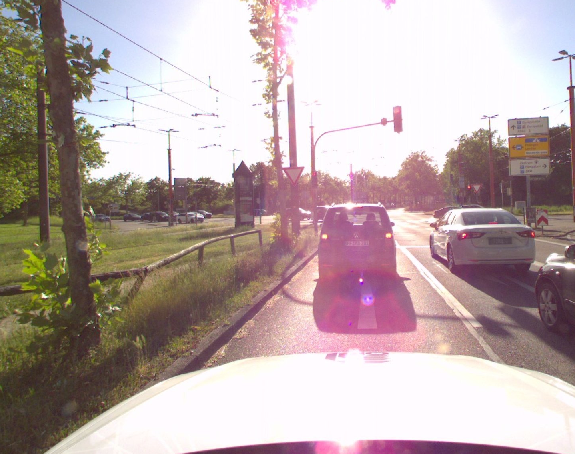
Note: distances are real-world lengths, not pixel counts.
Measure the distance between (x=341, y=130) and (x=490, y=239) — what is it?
1104 centimetres

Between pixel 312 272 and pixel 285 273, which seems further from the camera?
pixel 312 272

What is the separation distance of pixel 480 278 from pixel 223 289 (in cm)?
510

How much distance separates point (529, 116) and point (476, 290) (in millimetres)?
18376

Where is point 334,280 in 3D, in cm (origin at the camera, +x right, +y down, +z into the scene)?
(102, 110, 811)

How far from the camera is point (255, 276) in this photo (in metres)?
7.75

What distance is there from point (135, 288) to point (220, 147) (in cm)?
1886

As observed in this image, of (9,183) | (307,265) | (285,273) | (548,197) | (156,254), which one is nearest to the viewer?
(285,273)

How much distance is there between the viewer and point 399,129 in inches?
634

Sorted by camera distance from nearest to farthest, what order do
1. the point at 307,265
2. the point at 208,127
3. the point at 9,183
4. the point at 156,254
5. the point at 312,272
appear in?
the point at 312,272
the point at 307,265
the point at 156,254
the point at 208,127
the point at 9,183

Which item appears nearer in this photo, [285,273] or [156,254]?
[285,273]

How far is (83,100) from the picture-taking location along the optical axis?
417 centimetres

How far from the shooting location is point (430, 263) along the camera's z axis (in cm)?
978

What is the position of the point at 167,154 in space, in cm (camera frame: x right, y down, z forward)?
(-1531, -956, 5416)

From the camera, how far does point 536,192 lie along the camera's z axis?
209ft

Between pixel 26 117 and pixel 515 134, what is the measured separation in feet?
96.0

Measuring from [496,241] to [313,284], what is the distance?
393 centimetres

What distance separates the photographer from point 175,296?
18.4 ft

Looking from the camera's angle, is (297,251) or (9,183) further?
(9,183)

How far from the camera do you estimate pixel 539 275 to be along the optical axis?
455 centimetres

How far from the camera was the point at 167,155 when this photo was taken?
54.2 m

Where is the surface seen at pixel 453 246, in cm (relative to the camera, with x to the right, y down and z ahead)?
(375, 45, 827)

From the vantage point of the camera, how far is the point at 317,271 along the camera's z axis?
960cm
